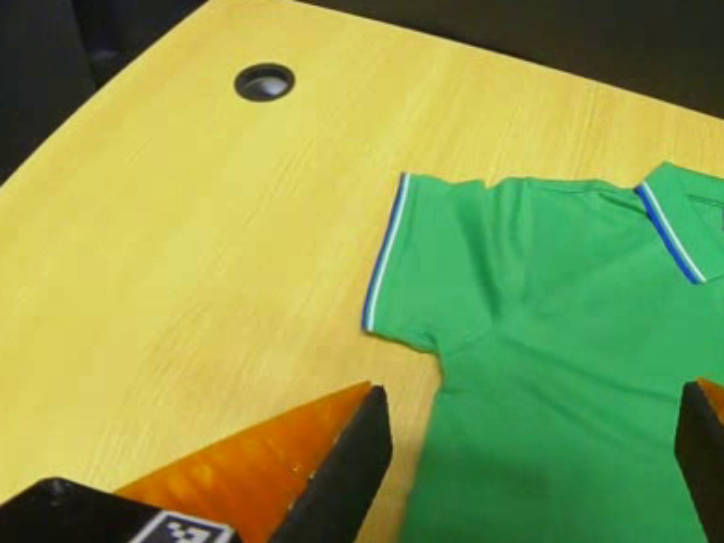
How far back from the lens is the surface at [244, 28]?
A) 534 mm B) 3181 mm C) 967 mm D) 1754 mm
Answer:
A
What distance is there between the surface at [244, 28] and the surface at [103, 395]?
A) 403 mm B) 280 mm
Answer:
A
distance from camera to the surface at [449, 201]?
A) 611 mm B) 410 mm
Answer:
B
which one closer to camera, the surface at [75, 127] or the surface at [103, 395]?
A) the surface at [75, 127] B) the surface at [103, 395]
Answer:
B
